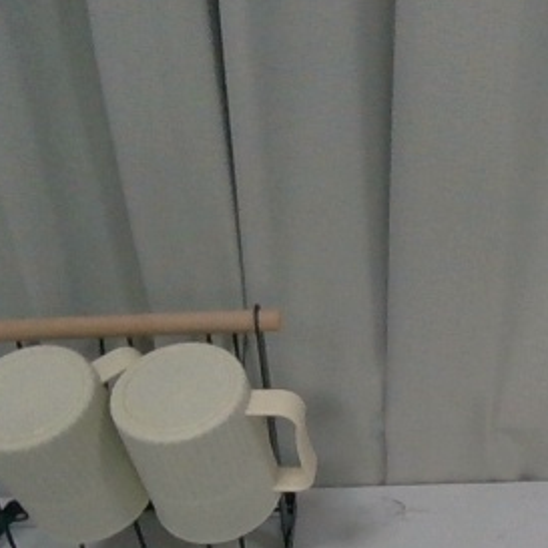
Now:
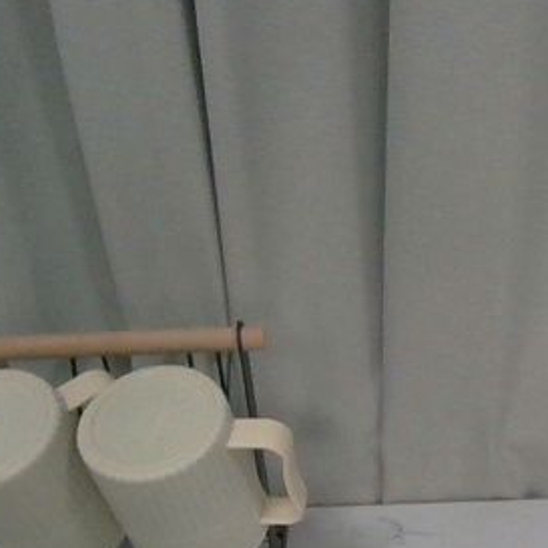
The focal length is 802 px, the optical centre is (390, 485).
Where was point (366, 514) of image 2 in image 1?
[371, 494]
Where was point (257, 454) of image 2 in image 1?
[272, 423]
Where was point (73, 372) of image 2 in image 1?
[102, 351]
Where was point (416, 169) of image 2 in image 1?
[418, 168]
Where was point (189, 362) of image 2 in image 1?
[209, 341]
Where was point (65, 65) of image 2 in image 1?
[102, 72]
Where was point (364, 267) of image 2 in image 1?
[370, 259]
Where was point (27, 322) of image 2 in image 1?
[59, 307]
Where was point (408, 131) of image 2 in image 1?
[411, 133]
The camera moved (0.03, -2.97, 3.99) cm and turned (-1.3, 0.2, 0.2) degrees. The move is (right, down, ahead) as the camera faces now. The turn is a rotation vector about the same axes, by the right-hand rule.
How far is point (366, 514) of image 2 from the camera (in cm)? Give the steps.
Match in image 1: (371, 494)
Lens distortion: small
With the camera's turn undone = (371, 494) rotated by (1.3, -0.2, -0.2) degrees = (368, 476)
Parallax in y = 476 - 514 = -38 px
Pixels from centre = 476 - 485 = -9 px
Depth = (focal length · move down - pixels from centre · move ahead) / parallax = (802 · (-2.97) - (-9) · 3.99) / (-38) = (-2381.94 - (-35.91)) / (-38) = -2346.03 / (-38) = 61.7 cm
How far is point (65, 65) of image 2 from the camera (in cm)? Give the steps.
Match in image 1: (102, 72)
Lens distortion: too large to triangulate
Depth ≈ 41.0 cm
